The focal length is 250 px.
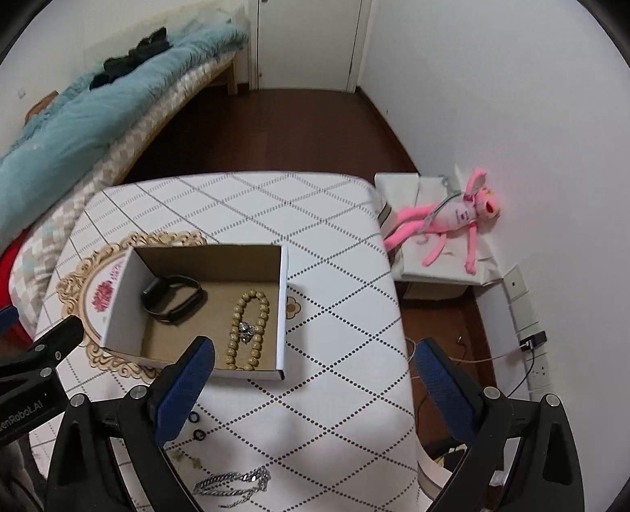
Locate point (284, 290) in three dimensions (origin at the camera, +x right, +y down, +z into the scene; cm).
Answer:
(-2.6, 2.9, 21.3)

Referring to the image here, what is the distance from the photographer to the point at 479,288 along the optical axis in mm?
700

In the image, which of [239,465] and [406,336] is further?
[406,336]

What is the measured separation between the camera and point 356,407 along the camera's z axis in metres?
0.221

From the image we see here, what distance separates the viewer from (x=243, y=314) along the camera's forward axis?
0.264 meters

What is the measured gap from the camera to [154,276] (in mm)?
266

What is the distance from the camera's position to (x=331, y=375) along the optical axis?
0.239m

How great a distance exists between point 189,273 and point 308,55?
2140mm

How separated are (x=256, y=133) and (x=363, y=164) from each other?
2.142 ft

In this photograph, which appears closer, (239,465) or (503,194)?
(239,465)

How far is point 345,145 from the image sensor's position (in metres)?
1.311

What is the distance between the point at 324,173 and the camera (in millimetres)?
1147

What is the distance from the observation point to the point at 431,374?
8.5cm

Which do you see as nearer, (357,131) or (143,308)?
(143,308)

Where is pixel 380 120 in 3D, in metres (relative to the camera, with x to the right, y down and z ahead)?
(0.443, -0.926, 1.483)

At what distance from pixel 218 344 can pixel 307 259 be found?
0.150 meters

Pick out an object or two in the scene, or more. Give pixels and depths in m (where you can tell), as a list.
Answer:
- black wristband (172, 297): 0.267 m
- heavier silver link chain (233, 486)
- bench (316, 220): 0.357 m
- open cardboard box (282, 301): 0.207 m

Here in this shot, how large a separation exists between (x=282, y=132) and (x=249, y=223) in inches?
47.52
